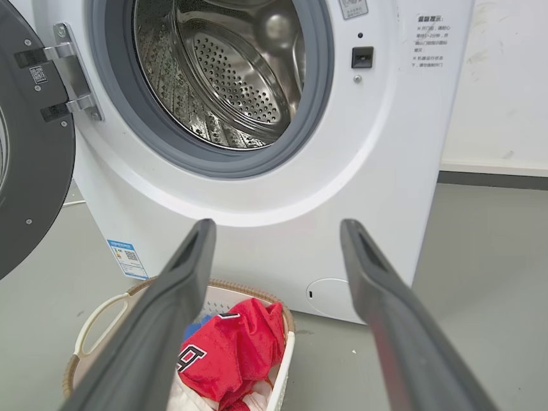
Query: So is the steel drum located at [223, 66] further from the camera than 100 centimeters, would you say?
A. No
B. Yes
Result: A. No
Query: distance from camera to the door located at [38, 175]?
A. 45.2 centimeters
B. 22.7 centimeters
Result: A. 45.2 centimeters
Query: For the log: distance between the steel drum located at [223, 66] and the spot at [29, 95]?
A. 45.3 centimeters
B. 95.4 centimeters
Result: A. 45.3 centimeters
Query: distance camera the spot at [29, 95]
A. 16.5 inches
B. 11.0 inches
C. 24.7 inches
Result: A. 16.5 inches
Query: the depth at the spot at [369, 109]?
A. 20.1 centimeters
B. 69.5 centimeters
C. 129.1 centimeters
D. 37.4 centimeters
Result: D. 37.4 centimeters
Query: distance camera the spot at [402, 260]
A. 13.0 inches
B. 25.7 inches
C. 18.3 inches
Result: C. 18.3 inches
